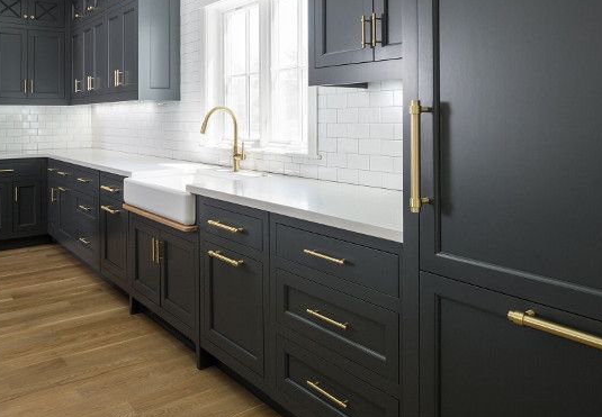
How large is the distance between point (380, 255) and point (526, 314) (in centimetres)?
54

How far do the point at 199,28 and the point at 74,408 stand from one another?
2771 mm

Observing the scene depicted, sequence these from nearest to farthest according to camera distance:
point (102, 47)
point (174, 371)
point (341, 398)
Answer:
point (341, 398), point (174, 371), point (102, 47)

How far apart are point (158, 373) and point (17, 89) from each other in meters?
4.16

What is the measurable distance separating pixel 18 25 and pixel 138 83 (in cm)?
226

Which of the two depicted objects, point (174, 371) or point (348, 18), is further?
point (174, 371)

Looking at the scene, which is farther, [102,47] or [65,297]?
[102,47]

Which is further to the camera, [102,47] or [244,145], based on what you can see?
[102,47]

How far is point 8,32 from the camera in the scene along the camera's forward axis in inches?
229

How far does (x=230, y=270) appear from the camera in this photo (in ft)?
8.77

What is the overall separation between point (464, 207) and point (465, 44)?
400mm

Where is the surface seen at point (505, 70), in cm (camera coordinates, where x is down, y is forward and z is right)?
(-32, 137, 47)

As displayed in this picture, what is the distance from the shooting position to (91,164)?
4.43 metres

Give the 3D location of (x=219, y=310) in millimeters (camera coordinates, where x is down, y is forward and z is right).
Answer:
(481, 2796, -380)

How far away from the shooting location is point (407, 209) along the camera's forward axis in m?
1.66

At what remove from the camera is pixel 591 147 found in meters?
1.21

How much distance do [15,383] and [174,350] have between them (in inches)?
31.3

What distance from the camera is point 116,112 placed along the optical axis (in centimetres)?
587

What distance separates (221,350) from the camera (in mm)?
2791

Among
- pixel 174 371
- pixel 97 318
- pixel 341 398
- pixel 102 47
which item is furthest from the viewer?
pixel 102 47

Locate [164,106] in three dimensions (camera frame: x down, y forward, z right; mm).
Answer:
(-837, 4878, -1114)

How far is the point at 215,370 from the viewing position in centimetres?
299

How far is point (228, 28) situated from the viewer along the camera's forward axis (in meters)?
4.15
